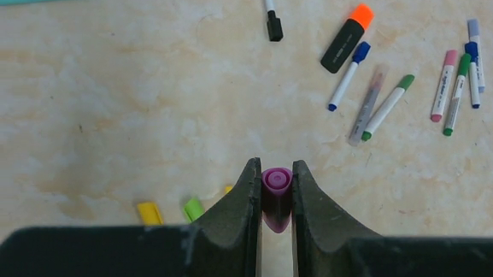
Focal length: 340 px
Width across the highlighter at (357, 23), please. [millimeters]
I'd estimate 26 millimeters.

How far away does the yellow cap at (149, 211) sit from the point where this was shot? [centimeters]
Estimated at 27.6 centimeters.

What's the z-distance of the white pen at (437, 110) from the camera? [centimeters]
Approximately 44.1 centimeters.

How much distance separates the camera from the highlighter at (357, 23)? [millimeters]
Its depth is about 408 millimeters.

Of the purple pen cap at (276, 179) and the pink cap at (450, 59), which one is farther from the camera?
The pink cap is further.

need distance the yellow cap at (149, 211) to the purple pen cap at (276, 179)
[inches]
I'd say 7.5 inches.

